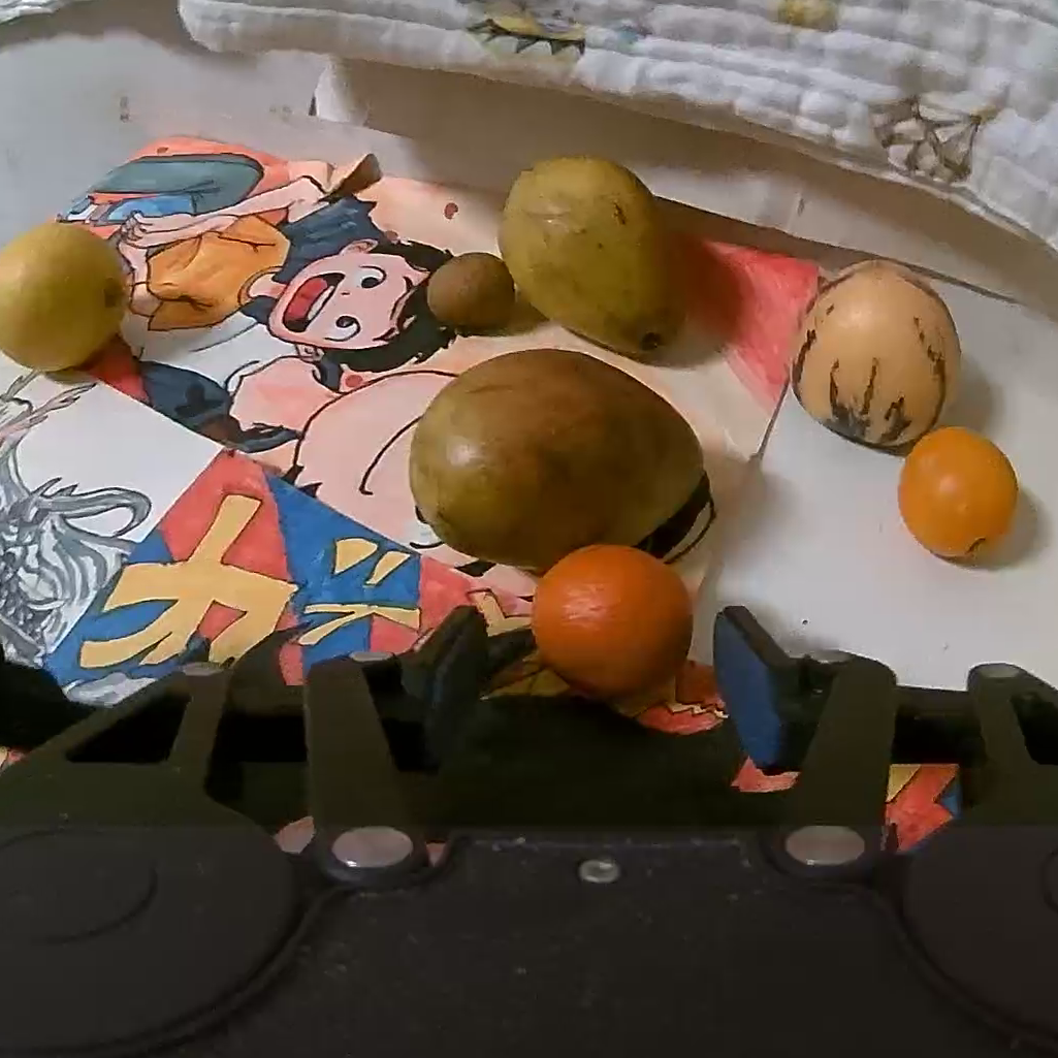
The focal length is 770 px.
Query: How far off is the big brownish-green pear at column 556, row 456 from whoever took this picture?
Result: 6.3 inches
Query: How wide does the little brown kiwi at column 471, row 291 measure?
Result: 1.2 inches
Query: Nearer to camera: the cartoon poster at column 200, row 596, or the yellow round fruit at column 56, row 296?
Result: The cartoon poster
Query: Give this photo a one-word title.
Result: Fruits
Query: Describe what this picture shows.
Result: A black gripper is in front of several round and oval fruits lying on colourful cartoon drawings on a white surface, with a white quilted cloth behind them.
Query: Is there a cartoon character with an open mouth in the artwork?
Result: Yes, there is.
